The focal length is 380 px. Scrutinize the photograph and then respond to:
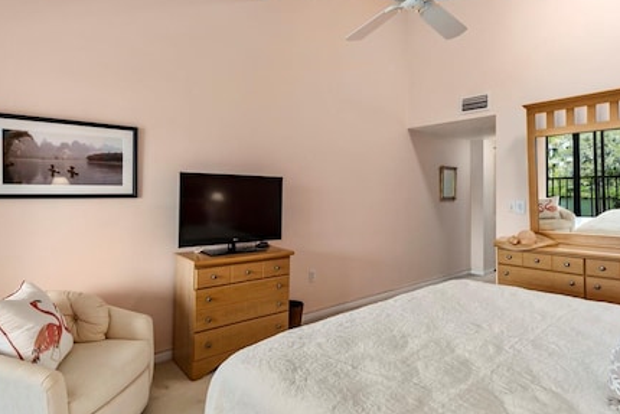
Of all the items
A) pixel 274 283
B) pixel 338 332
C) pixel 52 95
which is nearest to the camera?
pixel 338 332

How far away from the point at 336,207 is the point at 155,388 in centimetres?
226

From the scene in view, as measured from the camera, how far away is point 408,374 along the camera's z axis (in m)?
1.34

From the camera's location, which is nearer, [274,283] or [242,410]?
[242,410]

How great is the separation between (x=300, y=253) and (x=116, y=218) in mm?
1676

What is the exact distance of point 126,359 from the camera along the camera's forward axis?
215cm

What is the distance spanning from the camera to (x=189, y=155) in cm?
310

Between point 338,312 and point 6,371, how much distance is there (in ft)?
9.46

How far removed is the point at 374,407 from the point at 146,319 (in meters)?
1.78

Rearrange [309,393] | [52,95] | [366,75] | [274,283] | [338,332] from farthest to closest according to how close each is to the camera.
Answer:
[366,75] → [274,283] → [52,95] → [338,332] → [309,393]

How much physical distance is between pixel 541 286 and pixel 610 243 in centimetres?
62

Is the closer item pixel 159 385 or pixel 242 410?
pixel 242 410

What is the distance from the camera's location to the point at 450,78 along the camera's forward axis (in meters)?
4.05

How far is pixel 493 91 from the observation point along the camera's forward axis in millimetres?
3645

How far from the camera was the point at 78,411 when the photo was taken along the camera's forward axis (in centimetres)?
183

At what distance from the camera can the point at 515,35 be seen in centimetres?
348

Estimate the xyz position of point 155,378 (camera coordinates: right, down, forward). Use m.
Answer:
(-1.08, 1.20, 2.79)

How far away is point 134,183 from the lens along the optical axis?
113 inches

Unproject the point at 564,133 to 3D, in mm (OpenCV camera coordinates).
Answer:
(2148, -624, 3108)

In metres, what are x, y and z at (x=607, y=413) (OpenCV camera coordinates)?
(0.85, 0.58, 1.07)

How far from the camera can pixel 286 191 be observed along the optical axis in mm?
3673

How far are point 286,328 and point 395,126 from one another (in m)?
2.62
